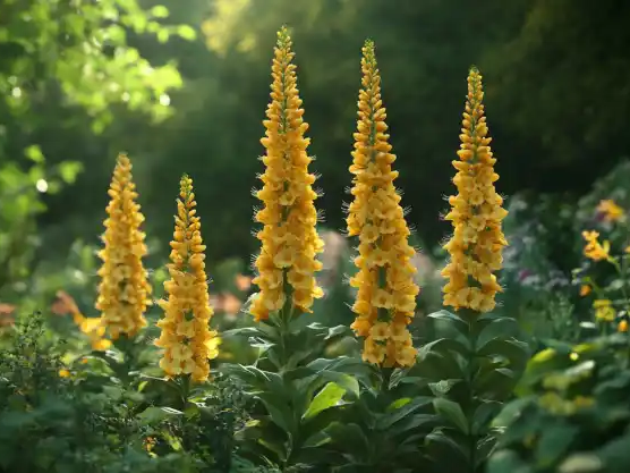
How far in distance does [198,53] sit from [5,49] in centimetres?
1356

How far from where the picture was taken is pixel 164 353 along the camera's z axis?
4.73m

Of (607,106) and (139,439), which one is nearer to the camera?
(139,439)

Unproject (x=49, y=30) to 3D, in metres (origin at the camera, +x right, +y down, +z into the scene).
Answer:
(-2.15, -1.67, 8.13)

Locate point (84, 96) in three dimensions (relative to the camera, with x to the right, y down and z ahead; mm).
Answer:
(-2030, -1227, 8831)

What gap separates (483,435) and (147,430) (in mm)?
1530

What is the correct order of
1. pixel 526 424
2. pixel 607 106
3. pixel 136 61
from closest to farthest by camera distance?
pixel 526 424, pixel 136 61, pixel 607 106

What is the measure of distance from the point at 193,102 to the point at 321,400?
1193cm

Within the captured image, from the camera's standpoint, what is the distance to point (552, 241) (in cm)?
1060

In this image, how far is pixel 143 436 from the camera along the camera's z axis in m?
4.11

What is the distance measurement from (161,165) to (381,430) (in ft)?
40.3

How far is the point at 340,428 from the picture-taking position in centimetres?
441

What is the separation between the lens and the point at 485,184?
181 inches

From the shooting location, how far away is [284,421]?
14.9 feet

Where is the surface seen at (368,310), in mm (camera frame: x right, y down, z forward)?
(246, 336, 4564)

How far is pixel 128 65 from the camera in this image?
31.5ft

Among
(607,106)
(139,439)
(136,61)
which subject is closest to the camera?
(139,439)

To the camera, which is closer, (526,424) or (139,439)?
(526,424)

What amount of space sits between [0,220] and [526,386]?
21.1 feet

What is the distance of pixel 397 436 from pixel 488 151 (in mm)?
1371

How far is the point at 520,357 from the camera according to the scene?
14.8ft

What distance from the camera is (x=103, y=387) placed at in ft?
14.4

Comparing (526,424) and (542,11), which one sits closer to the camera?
(526,424)
